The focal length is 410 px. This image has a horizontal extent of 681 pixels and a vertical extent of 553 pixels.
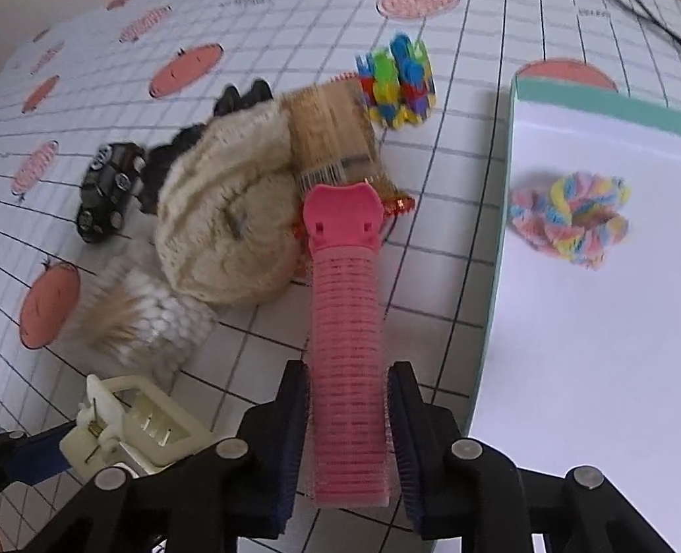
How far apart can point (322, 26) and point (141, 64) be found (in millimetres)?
186

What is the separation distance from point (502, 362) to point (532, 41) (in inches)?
8.45

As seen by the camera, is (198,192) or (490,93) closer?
(198,192)

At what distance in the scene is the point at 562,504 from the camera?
0.063 m

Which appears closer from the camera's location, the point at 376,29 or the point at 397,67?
the point at 397,67

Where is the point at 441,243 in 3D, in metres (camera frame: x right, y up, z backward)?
(0.045, 0.015, -0.177)

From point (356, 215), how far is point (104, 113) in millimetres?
298

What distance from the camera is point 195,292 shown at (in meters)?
0.167

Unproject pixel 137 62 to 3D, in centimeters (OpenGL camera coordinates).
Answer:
(-20.2, 21.1, -32.5)

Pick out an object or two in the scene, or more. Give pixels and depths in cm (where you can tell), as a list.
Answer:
- black cable [679, 41]
- pink hair roller clip [345, 328]: 12.3 cm
- rainbow scrunchie [574, 218]: 13.8 cm

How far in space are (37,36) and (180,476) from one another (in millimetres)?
922

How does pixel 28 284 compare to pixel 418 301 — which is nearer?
pixel 418 301

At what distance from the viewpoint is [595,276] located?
0.151 metres

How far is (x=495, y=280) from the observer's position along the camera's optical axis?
0.134 meters

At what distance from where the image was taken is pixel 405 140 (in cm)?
20.5

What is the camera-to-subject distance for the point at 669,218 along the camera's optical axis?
14.9 cm

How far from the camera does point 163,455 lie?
121mm

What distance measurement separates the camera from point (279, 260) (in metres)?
0.175
